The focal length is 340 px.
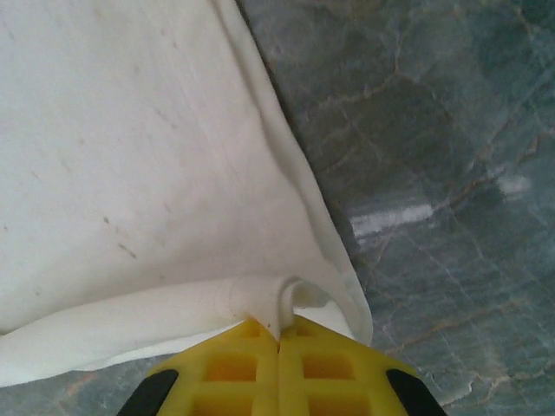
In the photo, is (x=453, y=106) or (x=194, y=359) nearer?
(x=194, y=359)

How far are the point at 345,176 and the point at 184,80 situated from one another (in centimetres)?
5.9

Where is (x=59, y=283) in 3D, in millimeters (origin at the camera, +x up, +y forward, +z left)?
(-40, 170, 113)

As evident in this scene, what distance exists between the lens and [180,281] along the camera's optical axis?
14.8cm

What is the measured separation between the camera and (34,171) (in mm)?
139

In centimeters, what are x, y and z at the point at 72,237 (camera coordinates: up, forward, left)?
(-1.5, 15.3, 9.5)

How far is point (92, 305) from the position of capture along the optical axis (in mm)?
171

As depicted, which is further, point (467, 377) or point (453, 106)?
point (467, 377)

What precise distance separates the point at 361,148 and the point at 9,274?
18.9cm

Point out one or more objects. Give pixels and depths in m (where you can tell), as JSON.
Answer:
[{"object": "cream cloth", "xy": [121, 156], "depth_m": 0.125}, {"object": "hem", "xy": [260, 299]}]

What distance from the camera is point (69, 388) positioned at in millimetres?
240

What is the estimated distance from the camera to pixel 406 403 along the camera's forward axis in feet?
0.18

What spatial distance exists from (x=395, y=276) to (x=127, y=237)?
0.361 feet

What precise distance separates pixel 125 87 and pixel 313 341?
97 millimetres

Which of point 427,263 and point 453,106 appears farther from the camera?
point 427,263

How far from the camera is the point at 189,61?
10.2 centimetres

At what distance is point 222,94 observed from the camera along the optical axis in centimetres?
10.4

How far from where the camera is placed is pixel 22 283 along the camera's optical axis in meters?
0.18
